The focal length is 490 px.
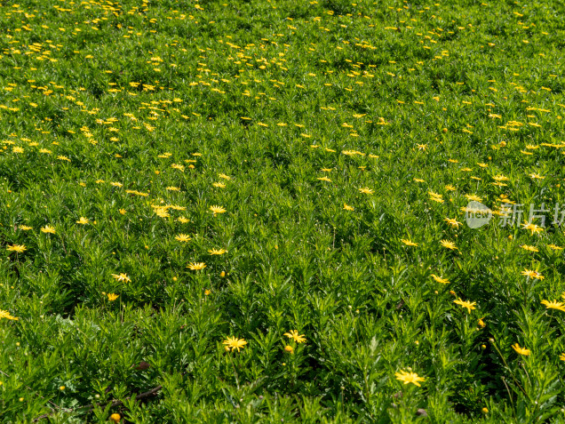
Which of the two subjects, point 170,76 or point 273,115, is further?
point 170,76

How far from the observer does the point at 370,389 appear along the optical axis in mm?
1978

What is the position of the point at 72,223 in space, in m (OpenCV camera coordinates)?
(-1.52, 0.08, 3.62)

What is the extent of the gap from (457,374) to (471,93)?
5.48m

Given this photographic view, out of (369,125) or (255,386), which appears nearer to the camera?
(255,386)

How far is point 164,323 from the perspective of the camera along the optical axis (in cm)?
241

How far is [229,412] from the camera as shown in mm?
1931

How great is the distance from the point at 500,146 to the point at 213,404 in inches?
162

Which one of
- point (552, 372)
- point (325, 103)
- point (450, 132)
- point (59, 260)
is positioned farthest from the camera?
point (325, 103)

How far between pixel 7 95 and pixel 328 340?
5.82m

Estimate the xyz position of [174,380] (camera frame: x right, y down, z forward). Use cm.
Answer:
(-45, 71, 208)

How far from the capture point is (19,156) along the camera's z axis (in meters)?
4.59

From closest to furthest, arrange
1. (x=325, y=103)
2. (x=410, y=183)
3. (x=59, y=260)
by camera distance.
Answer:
(x=59, y=260), (x=410, y=183), (x=325, y=103)

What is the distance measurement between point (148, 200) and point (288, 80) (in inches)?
152

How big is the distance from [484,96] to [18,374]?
244 inches

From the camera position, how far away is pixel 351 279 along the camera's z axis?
275 cm

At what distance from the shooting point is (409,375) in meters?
1.86

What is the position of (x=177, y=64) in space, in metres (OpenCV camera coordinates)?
(-1.63, -2.30, 7.69)

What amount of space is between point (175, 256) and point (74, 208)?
47.5 inches

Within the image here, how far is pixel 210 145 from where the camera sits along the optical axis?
521 cm

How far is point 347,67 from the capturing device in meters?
7.98

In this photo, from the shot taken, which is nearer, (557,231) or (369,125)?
(557,231)

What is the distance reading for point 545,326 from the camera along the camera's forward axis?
2269mm
